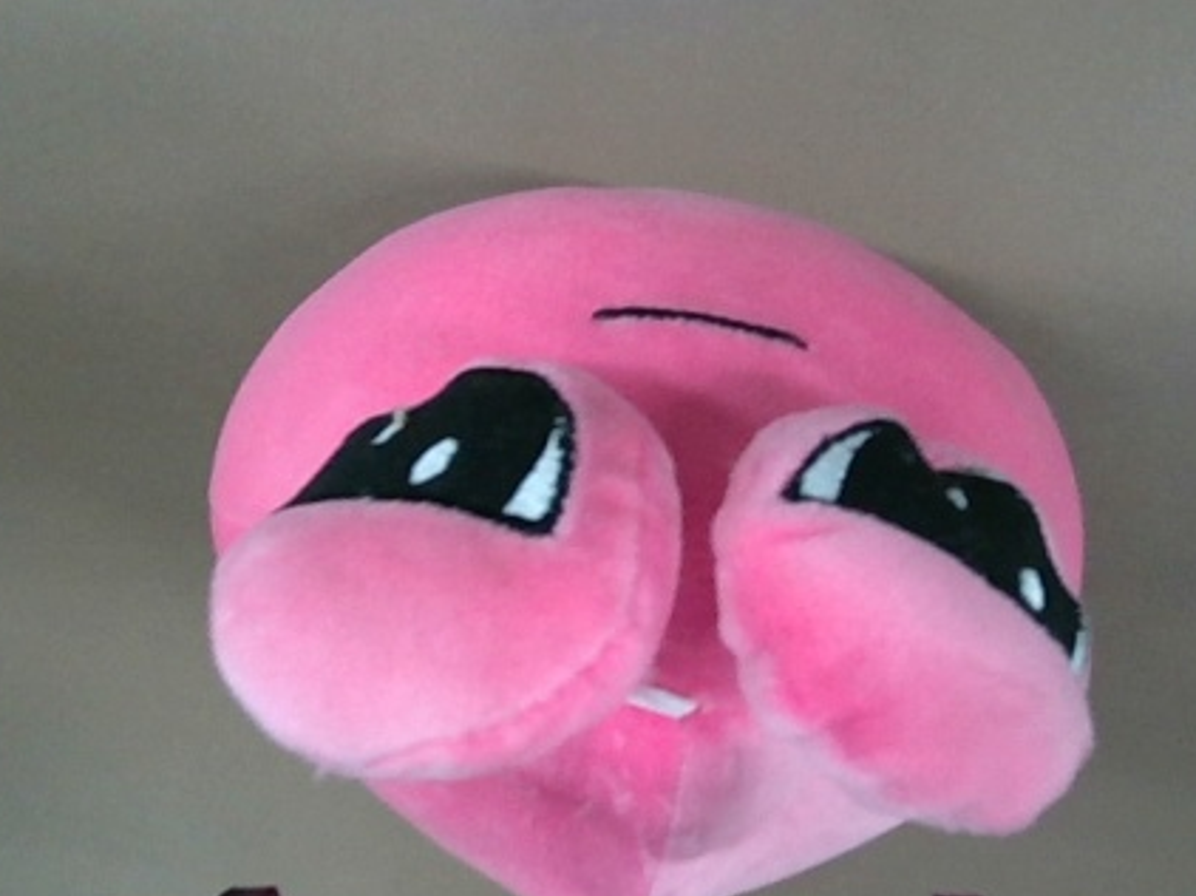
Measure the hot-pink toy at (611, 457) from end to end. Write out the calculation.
True span ~ 14.4 cm
Edges: (533, 195), (743, 893)
Span in pixels = sqrt((743 - 533)**2 + (893 - 195)**2) = 729 px
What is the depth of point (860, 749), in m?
0.136
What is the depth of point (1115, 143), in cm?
26.5
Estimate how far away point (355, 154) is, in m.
0.276
